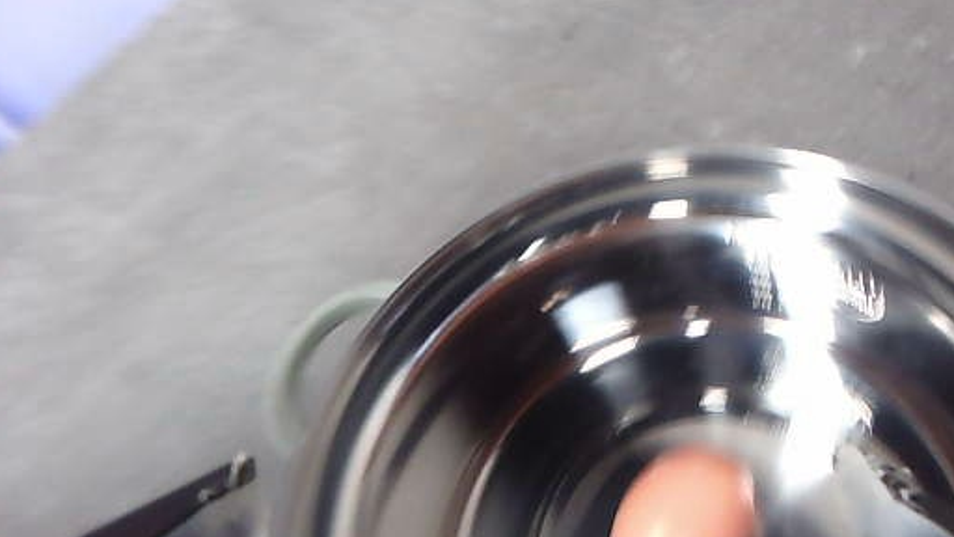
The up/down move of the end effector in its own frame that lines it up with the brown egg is 9.1 cm down.
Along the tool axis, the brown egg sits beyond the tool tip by 11.2 cm.
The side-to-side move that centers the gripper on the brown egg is 4.0 cm right.
